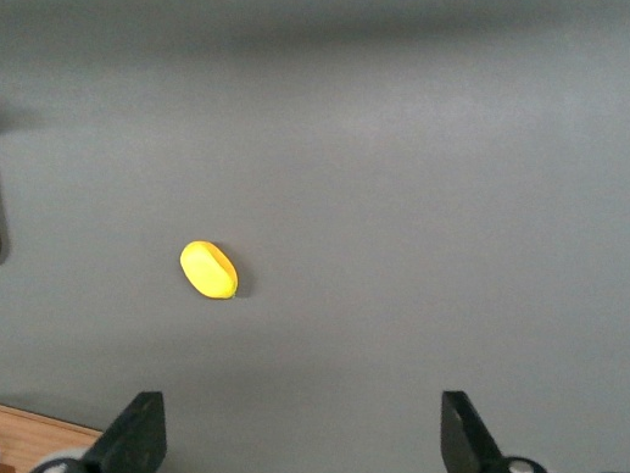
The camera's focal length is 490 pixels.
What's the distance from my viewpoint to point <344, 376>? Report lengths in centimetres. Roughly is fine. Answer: About 63 cm
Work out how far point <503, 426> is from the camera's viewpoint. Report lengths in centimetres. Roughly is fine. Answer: About 65 cm
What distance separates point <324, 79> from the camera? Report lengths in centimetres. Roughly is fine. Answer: About 57 cm
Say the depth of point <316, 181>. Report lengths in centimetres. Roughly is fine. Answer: About 59 cm
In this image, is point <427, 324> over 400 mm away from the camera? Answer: Yes
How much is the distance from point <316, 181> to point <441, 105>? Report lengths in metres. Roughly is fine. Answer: About 0.17 m
